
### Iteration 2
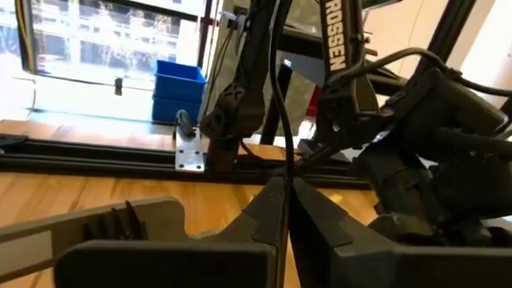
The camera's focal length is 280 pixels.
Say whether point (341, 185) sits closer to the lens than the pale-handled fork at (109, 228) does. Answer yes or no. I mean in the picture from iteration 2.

No

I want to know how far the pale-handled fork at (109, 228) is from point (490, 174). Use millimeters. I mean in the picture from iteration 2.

262 mm


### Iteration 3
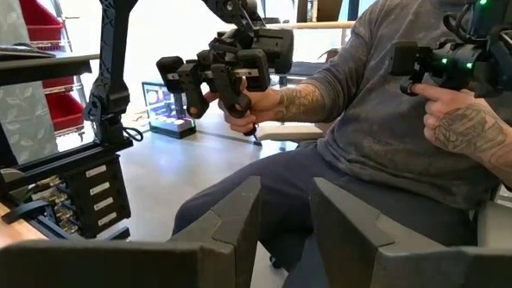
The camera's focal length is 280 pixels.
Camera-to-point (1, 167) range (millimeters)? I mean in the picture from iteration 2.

402 mm

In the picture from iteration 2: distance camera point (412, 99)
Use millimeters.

264 mm


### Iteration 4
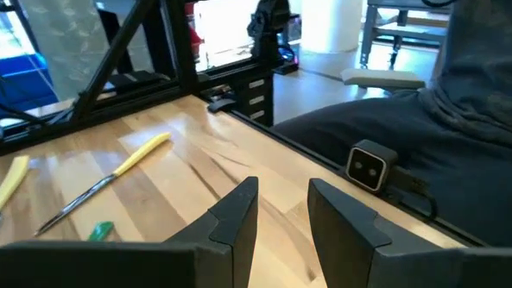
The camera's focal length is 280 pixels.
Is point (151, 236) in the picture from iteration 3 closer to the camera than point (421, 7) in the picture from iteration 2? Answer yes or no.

Yes

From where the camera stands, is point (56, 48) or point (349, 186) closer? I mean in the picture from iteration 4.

Point (349, 186)


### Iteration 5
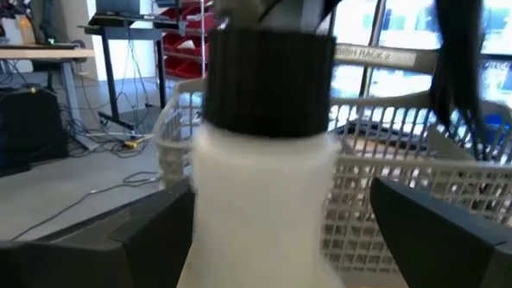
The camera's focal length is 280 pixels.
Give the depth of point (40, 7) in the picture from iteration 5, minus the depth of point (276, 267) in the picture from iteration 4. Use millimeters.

1825 mm

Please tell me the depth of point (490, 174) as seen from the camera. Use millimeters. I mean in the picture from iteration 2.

214 mm


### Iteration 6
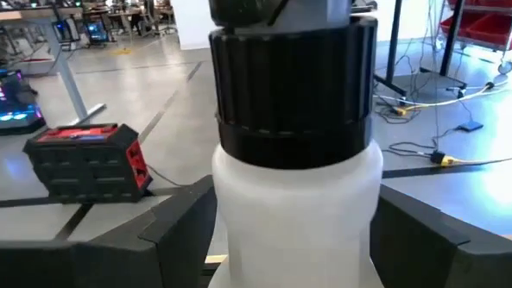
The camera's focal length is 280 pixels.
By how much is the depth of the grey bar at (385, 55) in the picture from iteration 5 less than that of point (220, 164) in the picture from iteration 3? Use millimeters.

2138 mm

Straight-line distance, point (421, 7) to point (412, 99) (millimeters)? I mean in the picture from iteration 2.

2965 mm

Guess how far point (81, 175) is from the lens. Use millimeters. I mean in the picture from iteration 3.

626 mm

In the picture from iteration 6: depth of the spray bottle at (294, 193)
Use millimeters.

65 mm

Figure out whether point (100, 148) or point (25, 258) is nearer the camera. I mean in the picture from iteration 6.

Point (25, 258)

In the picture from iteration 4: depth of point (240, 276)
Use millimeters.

67 mm

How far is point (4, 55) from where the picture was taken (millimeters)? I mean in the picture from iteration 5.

1577 mm

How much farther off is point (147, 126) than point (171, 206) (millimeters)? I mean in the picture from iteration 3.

1270 mm

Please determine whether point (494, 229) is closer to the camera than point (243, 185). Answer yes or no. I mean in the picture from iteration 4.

No

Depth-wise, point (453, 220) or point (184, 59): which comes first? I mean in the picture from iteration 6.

Point (453, 220)

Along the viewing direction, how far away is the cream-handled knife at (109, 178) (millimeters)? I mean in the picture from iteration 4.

376 mm

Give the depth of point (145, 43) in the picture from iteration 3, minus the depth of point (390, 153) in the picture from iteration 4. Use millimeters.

2559 mm

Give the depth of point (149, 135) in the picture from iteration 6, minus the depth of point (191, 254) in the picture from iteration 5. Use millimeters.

2045 mm

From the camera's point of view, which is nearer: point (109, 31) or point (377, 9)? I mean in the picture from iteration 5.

Point (109, 31)

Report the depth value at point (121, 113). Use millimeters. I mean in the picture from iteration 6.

2595 mm

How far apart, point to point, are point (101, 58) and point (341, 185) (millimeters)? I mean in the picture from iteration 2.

2843 mm

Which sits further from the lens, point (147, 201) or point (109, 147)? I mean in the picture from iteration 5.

Point (109, 147)

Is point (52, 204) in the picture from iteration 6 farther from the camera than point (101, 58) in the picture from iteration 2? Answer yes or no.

No

